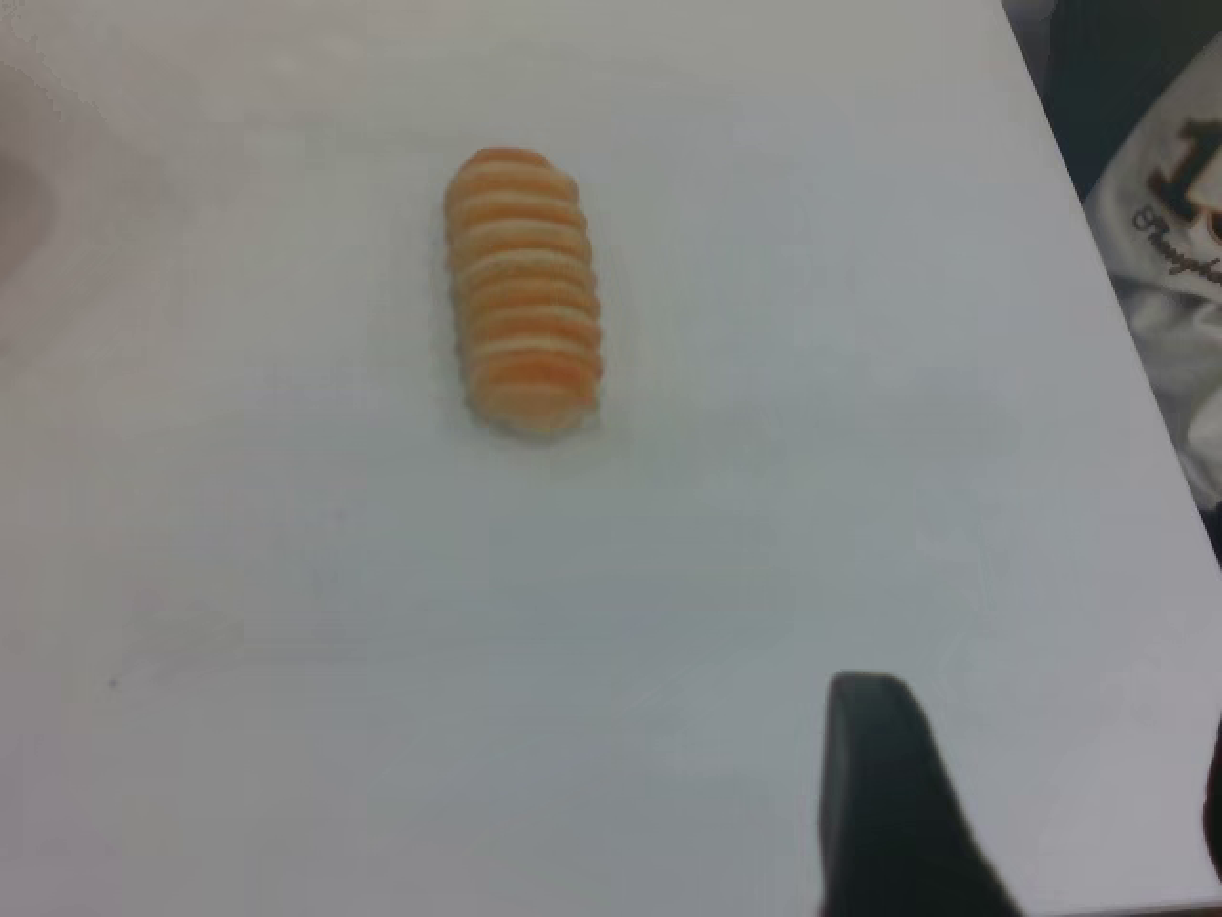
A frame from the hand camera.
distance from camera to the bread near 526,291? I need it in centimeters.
Around 49.5 centimeters.
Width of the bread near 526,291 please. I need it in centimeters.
Around 6.4 centimeters.
